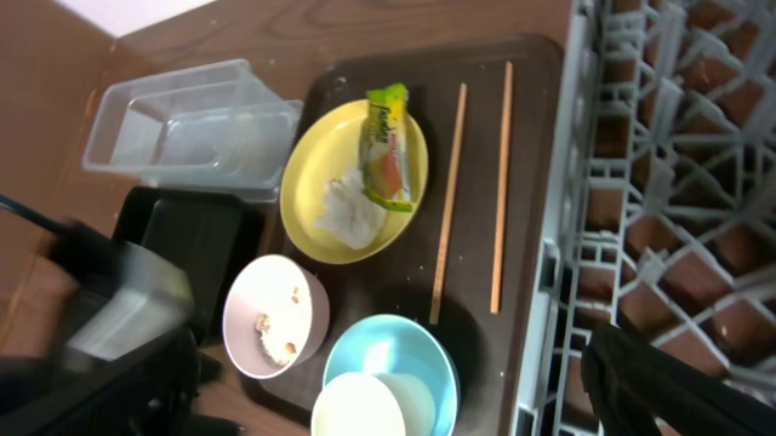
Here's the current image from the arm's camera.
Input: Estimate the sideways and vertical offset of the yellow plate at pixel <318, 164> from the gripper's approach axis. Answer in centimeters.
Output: The gripper should go 8.0 cm left and 6.4 cm down.
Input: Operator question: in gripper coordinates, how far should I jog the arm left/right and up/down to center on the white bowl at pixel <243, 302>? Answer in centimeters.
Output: The alignment correction needed for the white bowl at pixel <243, 302> in the tool frame is 15.6 cm left and 19.2 cm down.
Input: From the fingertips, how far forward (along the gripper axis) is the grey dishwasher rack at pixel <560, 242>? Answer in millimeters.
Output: 142 mm from the fingertips.
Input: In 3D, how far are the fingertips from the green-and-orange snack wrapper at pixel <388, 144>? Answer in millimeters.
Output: About 317 mm.
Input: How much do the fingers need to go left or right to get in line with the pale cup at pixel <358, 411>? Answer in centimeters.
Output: That's 1.9 cm left.
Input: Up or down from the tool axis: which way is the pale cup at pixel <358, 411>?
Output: In the tool frame, pointing straight at the pale cup at pixel <358, 411> requires the gripper to move down.
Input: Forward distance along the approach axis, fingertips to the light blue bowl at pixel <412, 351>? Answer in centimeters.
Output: Around 18.7 cm to go.
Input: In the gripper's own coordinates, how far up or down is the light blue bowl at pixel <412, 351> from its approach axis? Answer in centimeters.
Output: It's 17.5 cm down in the gripper's frame.
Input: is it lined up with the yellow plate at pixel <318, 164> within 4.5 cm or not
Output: No
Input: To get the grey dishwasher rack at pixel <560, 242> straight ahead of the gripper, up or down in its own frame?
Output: Shift down.
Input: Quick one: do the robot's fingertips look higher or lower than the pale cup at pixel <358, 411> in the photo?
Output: In the photo, the robot's fingertips appear higher than the pale cup at pixel <358, 411>.
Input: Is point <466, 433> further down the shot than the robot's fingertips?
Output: Yes.
